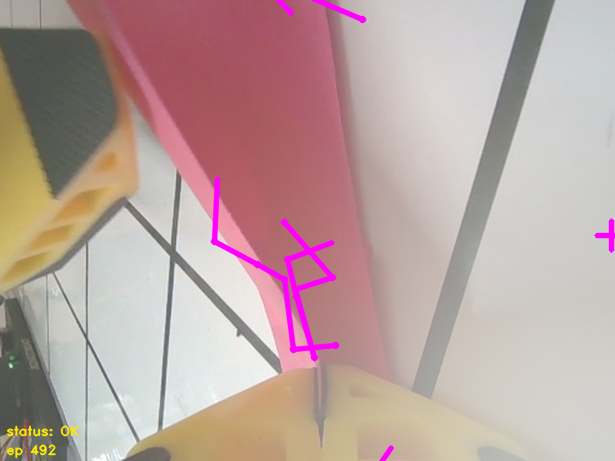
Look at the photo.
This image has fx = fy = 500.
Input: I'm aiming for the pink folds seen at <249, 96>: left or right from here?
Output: Left
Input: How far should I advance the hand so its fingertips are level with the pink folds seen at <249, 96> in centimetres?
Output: 2.0 cm
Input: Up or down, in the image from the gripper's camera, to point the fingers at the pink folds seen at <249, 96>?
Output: Up
